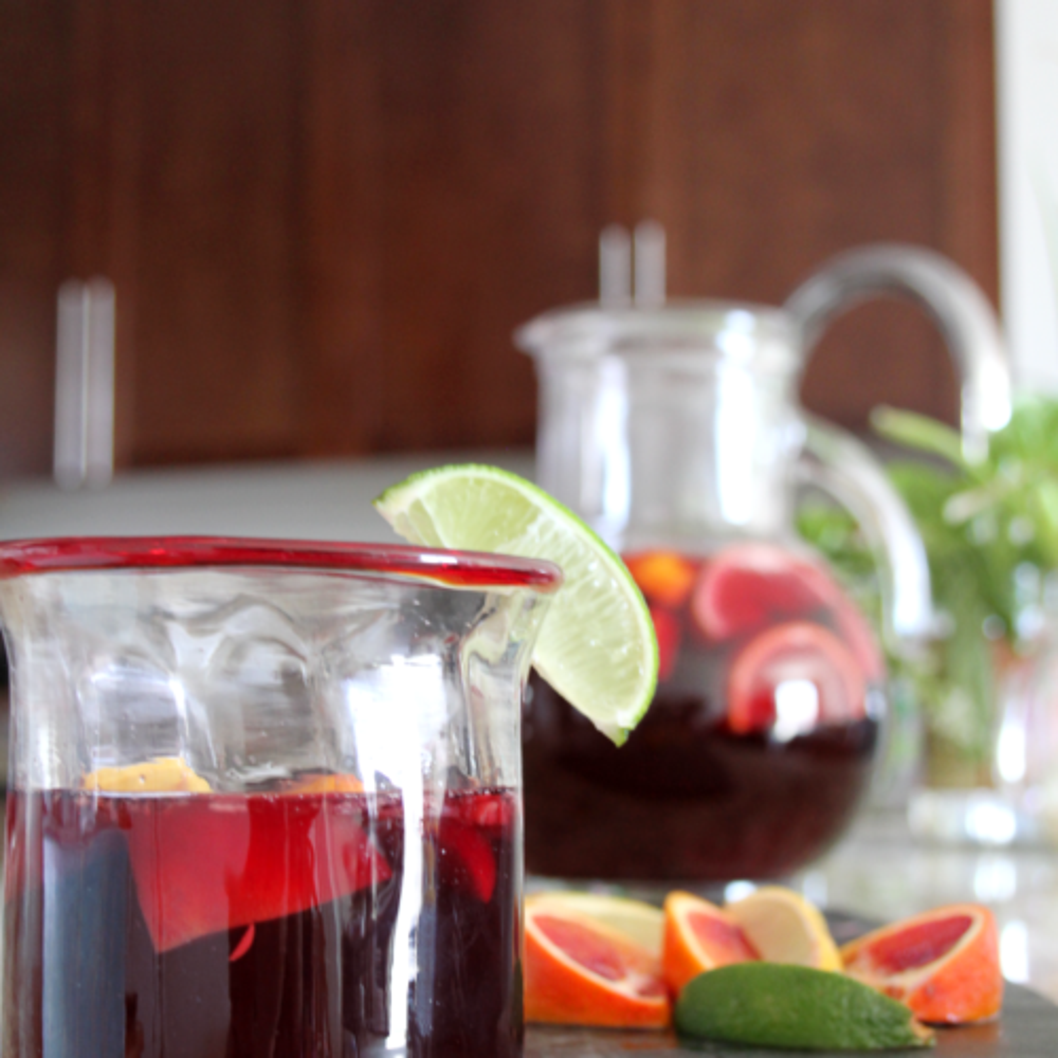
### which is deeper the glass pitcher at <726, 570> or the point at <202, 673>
the glass pitcher at <726, 570>

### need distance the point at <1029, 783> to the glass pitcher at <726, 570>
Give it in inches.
around 11.1 in

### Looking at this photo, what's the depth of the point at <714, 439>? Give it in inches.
around 33.6 in

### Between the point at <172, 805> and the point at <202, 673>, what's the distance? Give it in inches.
around 1.2 in

